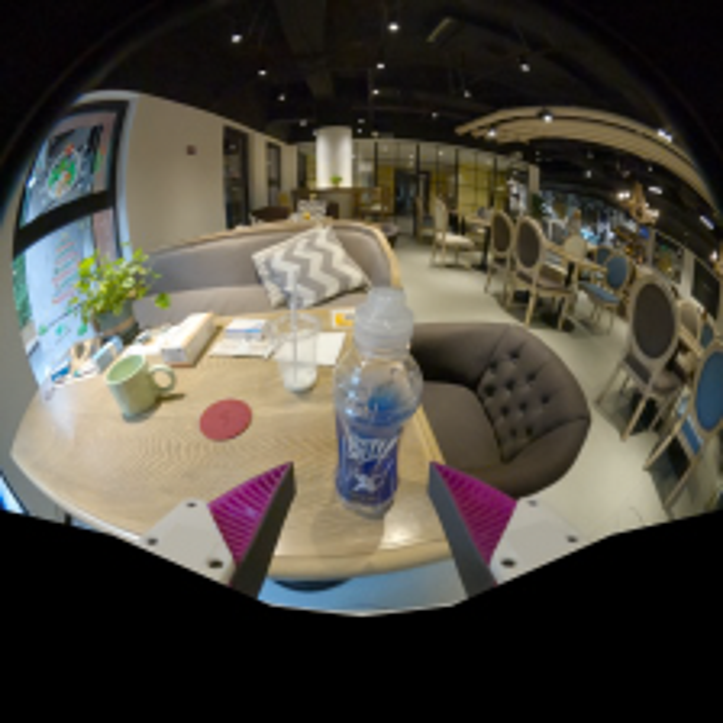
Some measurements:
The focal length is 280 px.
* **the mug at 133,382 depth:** 0.36 metres
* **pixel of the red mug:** No red mug visible
